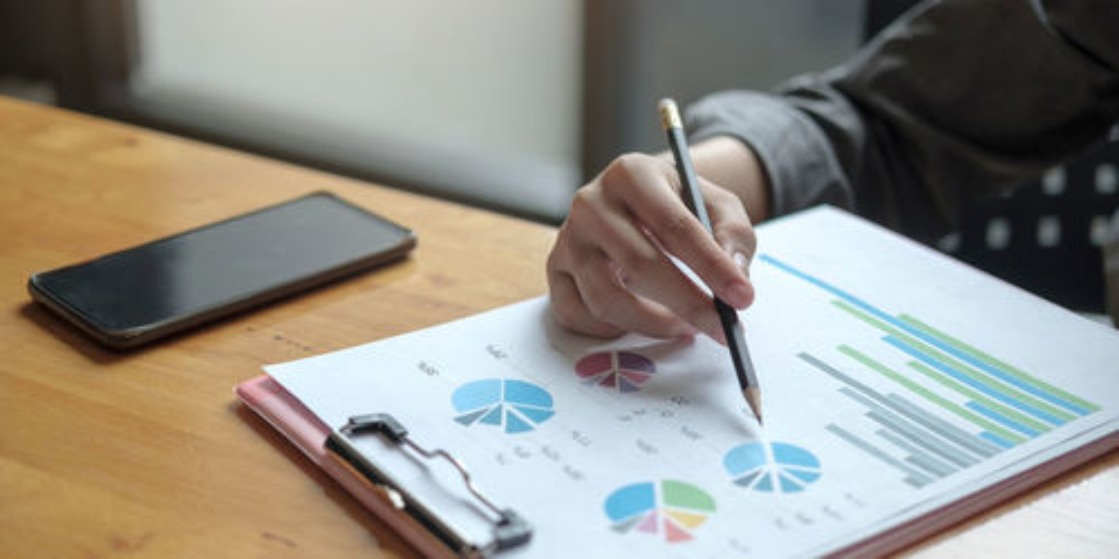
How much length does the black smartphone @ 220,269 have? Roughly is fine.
17 cm.
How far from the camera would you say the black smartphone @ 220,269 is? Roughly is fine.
79 cm.
